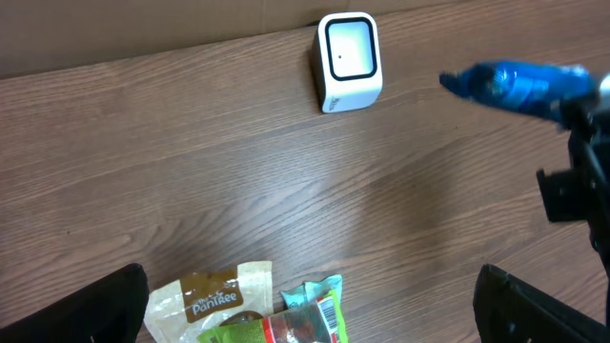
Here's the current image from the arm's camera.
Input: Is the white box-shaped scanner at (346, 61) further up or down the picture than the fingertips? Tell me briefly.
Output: The white box-shaped scanner at (346, 61) is further up in the picture.
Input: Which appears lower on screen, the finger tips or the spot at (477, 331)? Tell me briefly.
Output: The spot at (477, 331) is lower in the photo.
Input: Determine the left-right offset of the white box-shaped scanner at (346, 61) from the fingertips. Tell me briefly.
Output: Probably 2.2 inches to the right.
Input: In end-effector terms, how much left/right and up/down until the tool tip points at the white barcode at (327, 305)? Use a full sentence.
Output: 1.0 inches to the right and 9.5 inches down should do it.
